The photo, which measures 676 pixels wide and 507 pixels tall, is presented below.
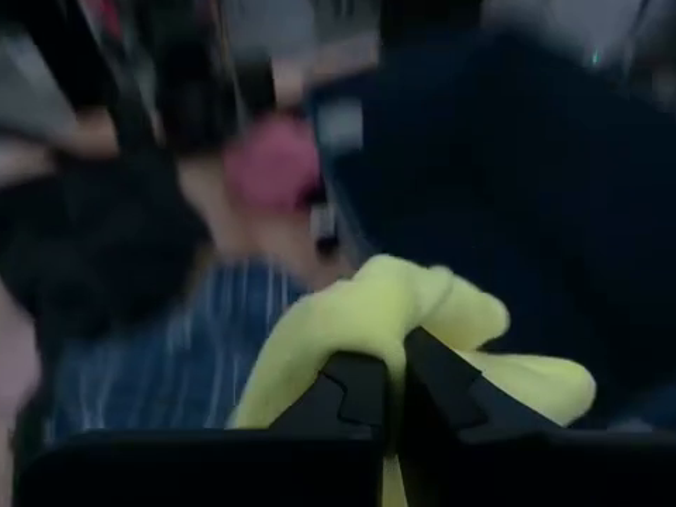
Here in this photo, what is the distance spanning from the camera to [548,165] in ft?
1.663

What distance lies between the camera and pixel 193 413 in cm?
42.2

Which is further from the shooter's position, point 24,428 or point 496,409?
point 24,428

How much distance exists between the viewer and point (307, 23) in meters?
2.488

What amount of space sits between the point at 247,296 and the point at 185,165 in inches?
14.39

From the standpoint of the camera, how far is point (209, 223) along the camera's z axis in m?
0.685

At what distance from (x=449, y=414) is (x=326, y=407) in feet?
0.056

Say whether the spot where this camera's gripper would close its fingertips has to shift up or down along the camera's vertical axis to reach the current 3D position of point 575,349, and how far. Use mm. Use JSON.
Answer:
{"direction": "down", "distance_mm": 83}

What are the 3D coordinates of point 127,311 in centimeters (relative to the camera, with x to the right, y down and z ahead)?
(-24.9, 6.9, 53.9)

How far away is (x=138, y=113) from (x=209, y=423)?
1.114 ft

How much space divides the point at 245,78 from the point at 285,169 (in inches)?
6.10

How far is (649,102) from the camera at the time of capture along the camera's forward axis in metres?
0.392

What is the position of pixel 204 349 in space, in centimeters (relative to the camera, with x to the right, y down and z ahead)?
(-13.3, 9.7, 45.6)

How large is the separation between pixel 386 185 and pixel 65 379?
41.7 centimetres

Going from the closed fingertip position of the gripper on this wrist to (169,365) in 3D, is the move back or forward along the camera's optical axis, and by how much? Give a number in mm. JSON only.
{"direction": "forward", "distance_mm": 343}

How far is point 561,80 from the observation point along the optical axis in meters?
0.468

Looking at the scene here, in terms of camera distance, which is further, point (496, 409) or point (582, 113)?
point (582, 113)

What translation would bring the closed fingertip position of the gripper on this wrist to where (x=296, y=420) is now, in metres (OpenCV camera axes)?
(-0.016, 0.003, -0.049)

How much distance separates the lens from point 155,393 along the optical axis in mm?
439

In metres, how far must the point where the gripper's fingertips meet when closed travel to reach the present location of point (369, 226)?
0.493

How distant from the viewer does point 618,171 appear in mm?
440

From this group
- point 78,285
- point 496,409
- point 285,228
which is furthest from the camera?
point 285,228

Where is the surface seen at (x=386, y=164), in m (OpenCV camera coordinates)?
(0.058, -0.107, 0.549)

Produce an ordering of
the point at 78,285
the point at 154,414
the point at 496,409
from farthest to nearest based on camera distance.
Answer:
the point at 78,285 > the point at 154,414 > the point at 496,409

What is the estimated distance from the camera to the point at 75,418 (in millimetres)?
442

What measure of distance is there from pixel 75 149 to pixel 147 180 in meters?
0.216

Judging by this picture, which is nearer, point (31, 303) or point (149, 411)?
point (149, 411)
